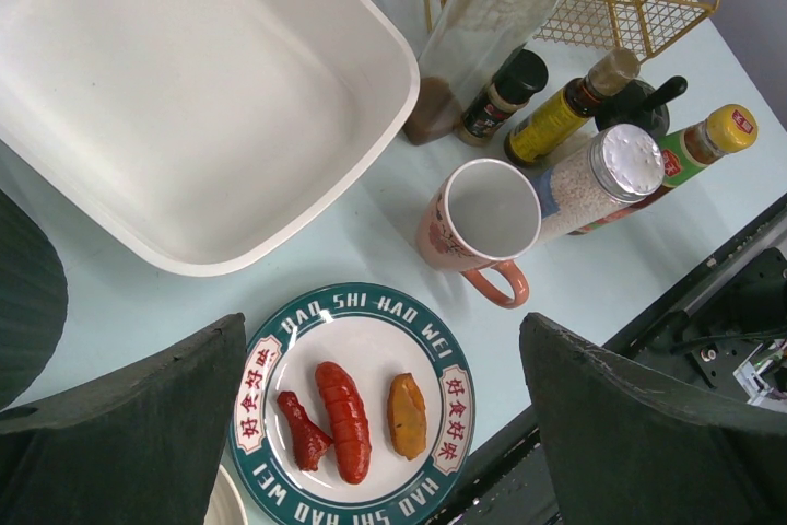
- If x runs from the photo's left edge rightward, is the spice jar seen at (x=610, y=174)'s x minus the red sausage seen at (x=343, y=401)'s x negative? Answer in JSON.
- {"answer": "no"}
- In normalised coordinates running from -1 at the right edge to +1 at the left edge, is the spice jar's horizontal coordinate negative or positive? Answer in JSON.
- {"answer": "negative"}
